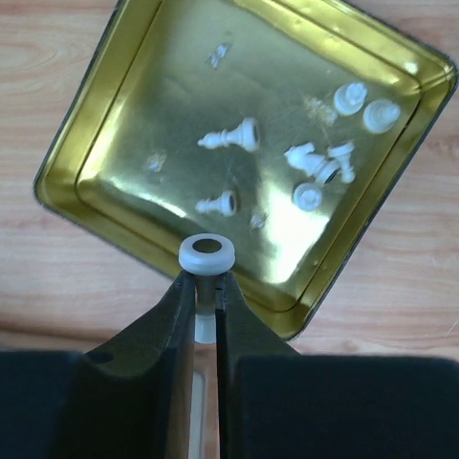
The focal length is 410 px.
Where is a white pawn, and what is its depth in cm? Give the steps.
Pixel: (221, 205)
Edges: (197, 203), (236, 203)
Apparent size = 236 - 197 = 39 px
Actual size ≈ 2.6 cm
Depth = focal length * actual size / apparent size = 410 * 2.6 / 39 = 27.3 cm
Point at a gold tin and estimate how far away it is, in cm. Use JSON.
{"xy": [204, 64], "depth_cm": 25.8}
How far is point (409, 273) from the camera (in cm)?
26.4
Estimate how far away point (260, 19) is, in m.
0.25
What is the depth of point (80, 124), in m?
0.24
